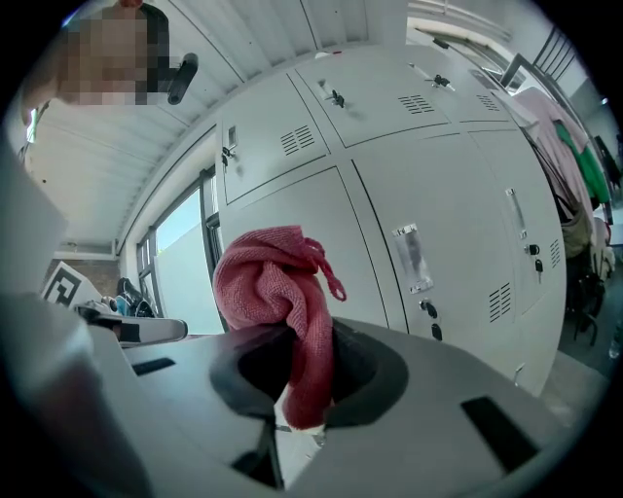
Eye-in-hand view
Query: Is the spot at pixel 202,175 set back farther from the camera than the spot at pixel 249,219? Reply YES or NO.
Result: YES
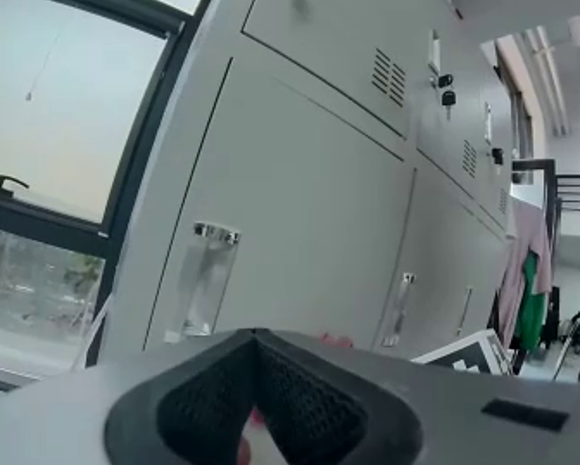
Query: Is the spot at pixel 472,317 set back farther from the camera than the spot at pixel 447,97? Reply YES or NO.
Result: YES
